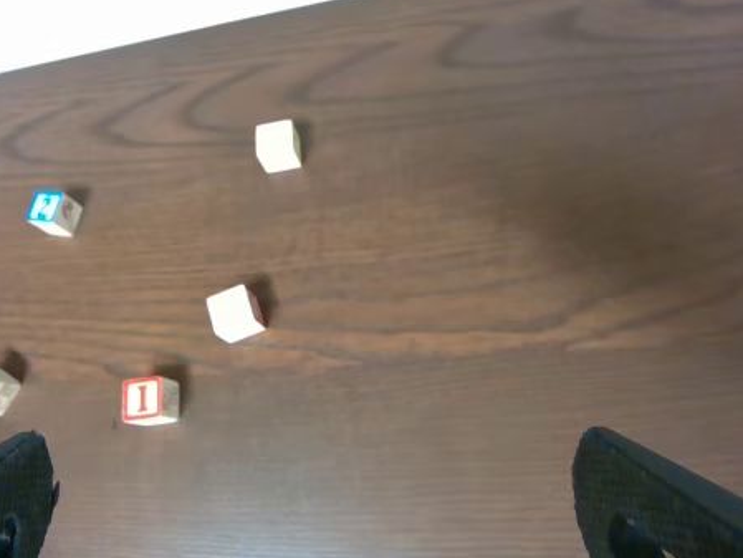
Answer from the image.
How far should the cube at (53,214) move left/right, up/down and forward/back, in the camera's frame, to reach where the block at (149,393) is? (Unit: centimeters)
10.7 centimetres to the right, 13.7 centimetres down, 8.1 centimetres back
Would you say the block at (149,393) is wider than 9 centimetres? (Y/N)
N
